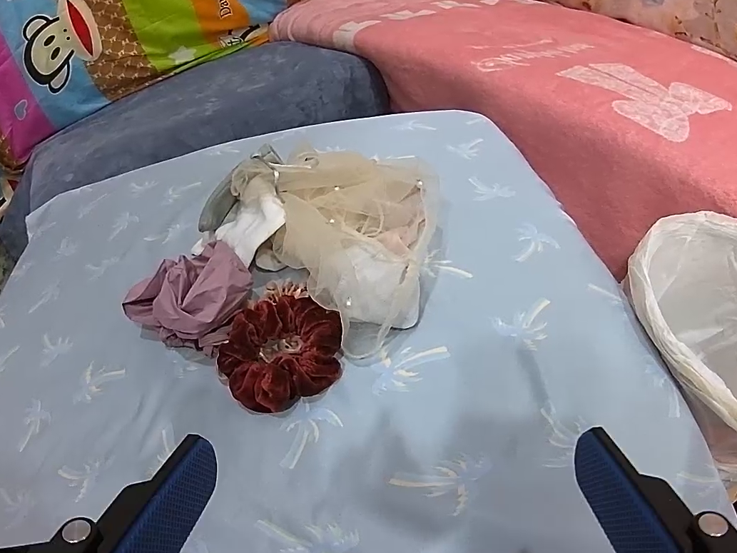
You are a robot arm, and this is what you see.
1. Find the distance between the scrunchie at pixel [280, 352] and the camera. Give it in millimetres.
287 mm.
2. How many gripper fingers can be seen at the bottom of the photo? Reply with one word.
Two
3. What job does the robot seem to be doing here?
Sorting or tidying hair scrunchies
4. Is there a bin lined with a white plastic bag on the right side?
Yes, a bin with a white plastic liner is on the right.
5. Is the scrunchie at pixel [280, 352]'s width under 40 mm?
No.
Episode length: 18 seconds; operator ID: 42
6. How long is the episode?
The episode is 18 seconds long.
